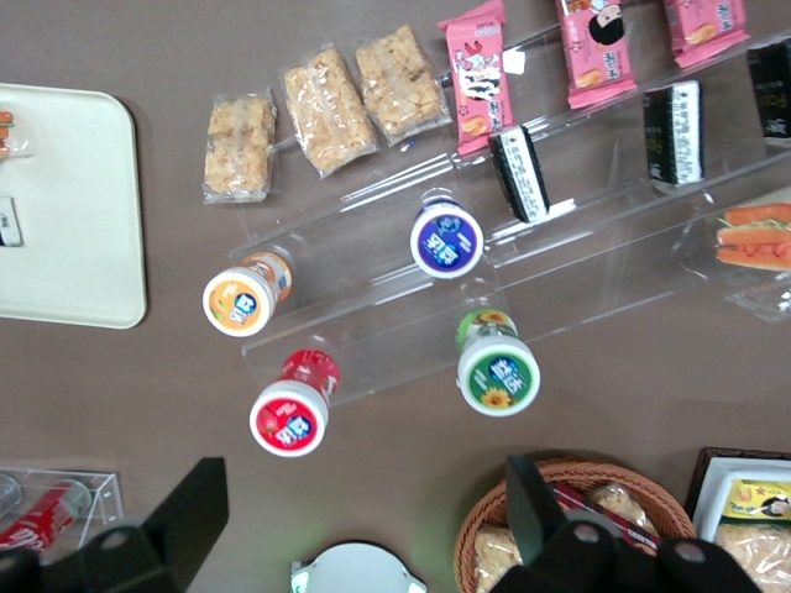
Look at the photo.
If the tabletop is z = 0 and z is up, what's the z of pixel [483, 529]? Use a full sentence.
Relative to the tabletop, the height of pixel [483, 529] is 3.7 cm.
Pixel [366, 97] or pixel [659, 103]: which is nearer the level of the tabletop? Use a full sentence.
The one that's lower is pixel [366, 97].
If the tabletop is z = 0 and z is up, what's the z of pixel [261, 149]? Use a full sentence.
Relative to the tabletop, the height of pixel [261, 149] is 4.1 cm.
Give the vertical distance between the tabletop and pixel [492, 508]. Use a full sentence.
Measured up from the tabletop, pixel [492, 508] is at 4.7 cm.
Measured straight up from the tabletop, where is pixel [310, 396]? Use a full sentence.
Measured up from the tabletop, pixel [310, 396] is at 22.5 cm.
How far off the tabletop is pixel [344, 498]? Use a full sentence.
Pixel [344, 498] is 0.0 cm above the tabletop.
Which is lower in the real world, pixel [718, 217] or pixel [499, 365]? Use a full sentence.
The one that's lower is pixel [718, 217].
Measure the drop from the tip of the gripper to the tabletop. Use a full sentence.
To bring its tips level with the tabletop, the hand must descend 39.5 cm.
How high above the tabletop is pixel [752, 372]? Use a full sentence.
Relative to the tabletop, the height of pixel [752, 372] is 0.0 cm.
